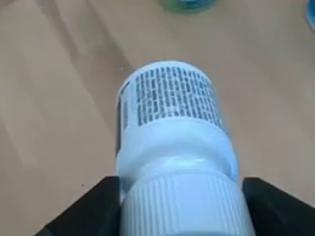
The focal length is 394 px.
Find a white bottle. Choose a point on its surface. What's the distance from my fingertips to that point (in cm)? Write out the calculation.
Where the fingertips would meet: at (175, 198), depth ≈ 10.9 cm
White bottle: at (168, 107), depth ≈ 10.5 cm
Ahead = object depth − fingertip depth = 10.5 − 10.9 = -0.4 cm
Right of the fingertips ≈ -0.2 cm
Down from the fingertips ≈ -2.5 cm
Straight-line distance = √(ahead² + right² + down²) = √((-0.4)² + (-0.2)² + (-2.5)²) = 2.5 cm
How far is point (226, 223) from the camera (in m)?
0.08
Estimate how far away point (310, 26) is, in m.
0.24
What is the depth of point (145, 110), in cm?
10.7
